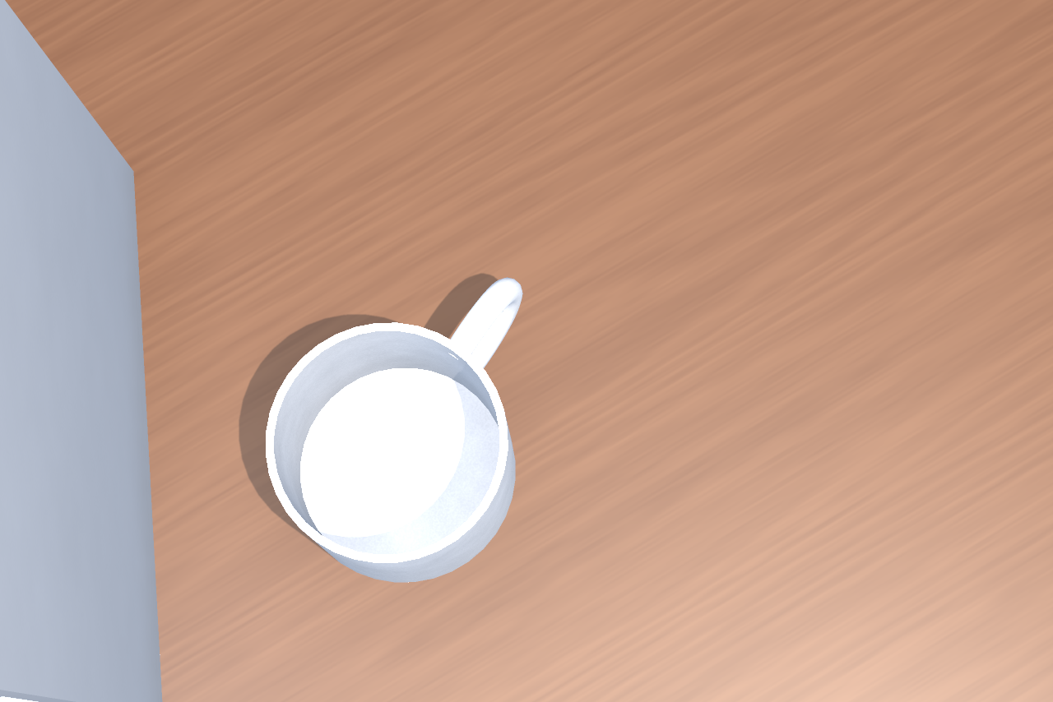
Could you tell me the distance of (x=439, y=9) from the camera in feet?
3.07

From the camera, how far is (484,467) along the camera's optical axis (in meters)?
0.90

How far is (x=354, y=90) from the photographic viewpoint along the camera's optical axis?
0.93 metres

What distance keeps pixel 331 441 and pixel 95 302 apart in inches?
4.76

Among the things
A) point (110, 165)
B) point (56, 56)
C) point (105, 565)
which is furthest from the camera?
point (56, 56)

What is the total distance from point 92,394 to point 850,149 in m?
0.32

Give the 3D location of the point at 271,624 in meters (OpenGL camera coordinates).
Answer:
(-0.099, -0.106, -0.890)

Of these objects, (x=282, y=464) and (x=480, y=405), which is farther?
(x=480, y=405)

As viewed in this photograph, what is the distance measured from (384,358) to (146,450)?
0.10 metres

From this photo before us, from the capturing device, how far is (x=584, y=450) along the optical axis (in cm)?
90.0

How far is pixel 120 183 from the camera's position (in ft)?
2.94

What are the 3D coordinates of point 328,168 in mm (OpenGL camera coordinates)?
(-80, 73, -924)

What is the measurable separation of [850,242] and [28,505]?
365 mm

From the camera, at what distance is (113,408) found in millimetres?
840

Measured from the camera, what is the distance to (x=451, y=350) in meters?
0.83

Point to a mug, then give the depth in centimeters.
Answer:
(398,443), 89.8 centimeters

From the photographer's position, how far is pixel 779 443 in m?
0.90
